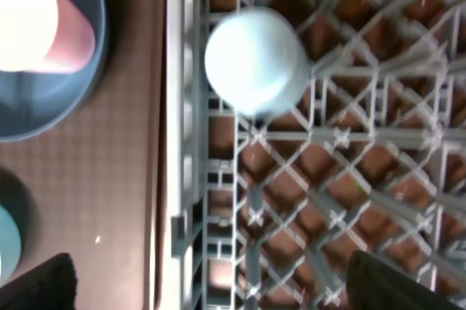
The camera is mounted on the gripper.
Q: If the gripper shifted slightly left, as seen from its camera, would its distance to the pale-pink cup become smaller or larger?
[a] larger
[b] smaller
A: [b] smaller
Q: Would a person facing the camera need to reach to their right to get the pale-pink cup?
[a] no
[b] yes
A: [b] yes
